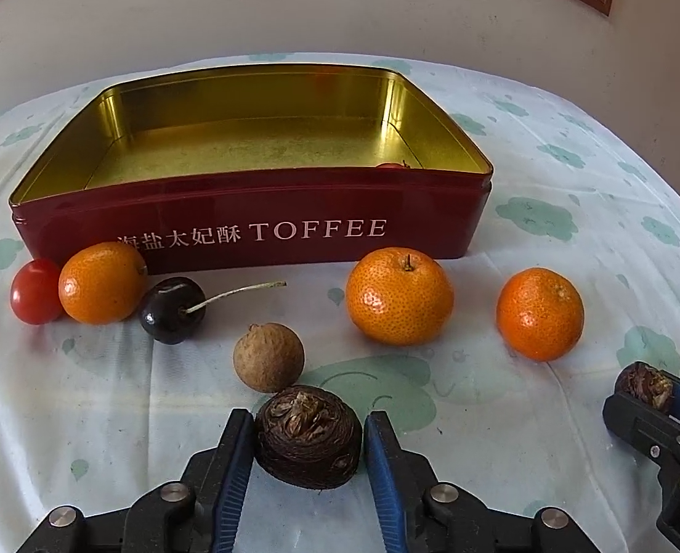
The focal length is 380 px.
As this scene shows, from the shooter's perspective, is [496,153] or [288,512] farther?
[496,153]

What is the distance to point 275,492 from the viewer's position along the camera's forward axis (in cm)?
10.6

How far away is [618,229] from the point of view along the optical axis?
0.255 metres

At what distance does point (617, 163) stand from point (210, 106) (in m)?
0.474

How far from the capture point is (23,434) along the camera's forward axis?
100 mm

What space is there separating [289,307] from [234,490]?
8.9 cm

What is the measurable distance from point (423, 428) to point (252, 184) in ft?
0.369

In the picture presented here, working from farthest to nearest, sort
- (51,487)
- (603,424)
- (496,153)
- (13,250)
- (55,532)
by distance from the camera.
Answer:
(496,153) → (13,250) → (603,424) → (51,487) → (55,532)

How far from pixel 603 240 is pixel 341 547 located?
0.886ft

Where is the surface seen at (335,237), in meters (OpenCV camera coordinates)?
(-0.002, -0.018, 0.170)

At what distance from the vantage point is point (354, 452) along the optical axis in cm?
10.6

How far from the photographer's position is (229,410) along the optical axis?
125mm

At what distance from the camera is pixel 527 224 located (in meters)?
0.229

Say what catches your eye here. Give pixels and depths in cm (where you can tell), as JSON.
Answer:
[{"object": "dark water chestnut", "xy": [309, 444]}, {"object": "dark cherry", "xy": [172, 311], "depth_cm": 13.1}, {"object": "brown longan", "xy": [269, 357], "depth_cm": 12.0}, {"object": "cherry tomato", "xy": [35, 292], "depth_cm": 12.6}, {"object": "mandarin", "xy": [101, 284], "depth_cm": 12.6}, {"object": "open red toffee tin", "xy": [257, 213], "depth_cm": 15.2}]

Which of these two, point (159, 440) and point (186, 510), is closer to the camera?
point (186, 510)

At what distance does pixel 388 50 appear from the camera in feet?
1.913

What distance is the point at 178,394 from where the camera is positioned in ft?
0.414

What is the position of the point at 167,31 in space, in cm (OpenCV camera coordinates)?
(-26.5, -41.1, 47.7)
